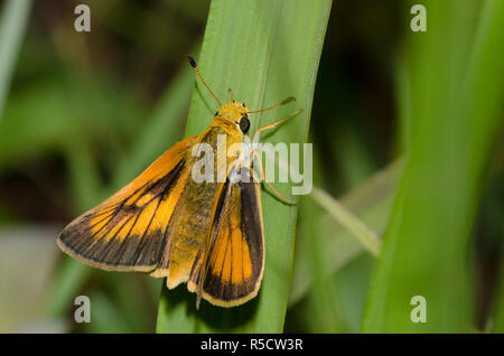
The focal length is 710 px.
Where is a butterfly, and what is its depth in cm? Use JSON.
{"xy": [185, 217], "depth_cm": 5.9}
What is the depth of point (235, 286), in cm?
5.4
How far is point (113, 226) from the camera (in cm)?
5.9
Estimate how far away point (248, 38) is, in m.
0.056
